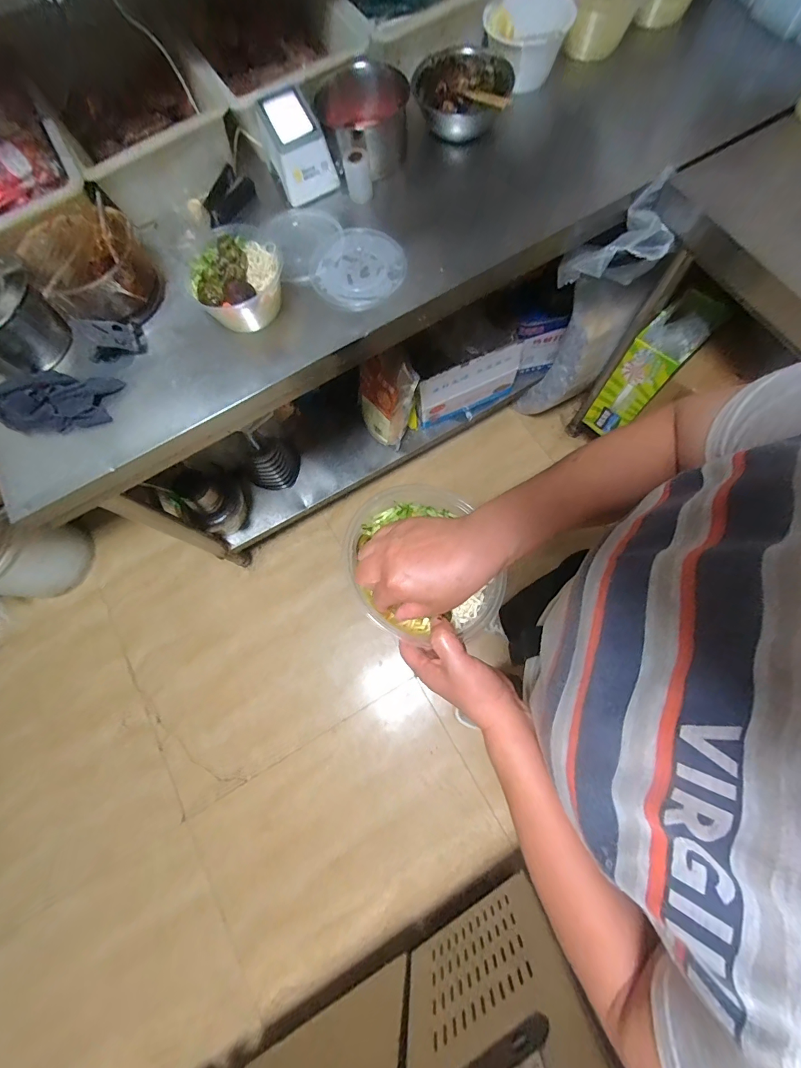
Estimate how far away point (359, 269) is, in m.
0.700
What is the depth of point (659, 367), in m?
1.031
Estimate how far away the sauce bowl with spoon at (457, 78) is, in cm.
77.1
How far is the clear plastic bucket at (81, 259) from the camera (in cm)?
70.4
